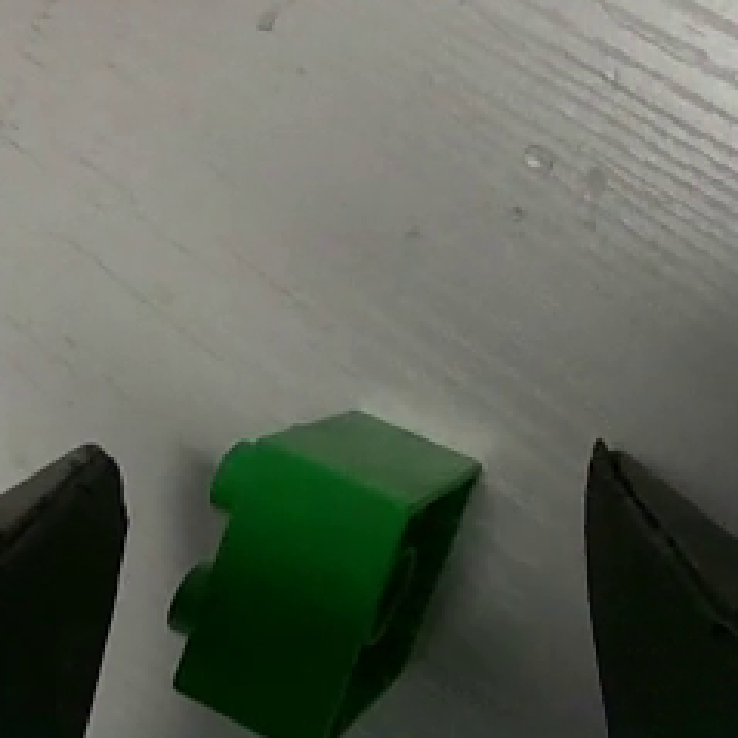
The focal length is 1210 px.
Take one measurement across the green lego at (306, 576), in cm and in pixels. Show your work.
Real size ~ 4.0 cm
Edges: (247, 726), (371, 416)
Apparent size = sqrt((371 - 247)**2 + (726 - 416)**2) = 334 px
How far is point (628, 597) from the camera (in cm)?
12.2
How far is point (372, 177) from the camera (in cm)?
15.9
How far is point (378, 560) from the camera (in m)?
0.13
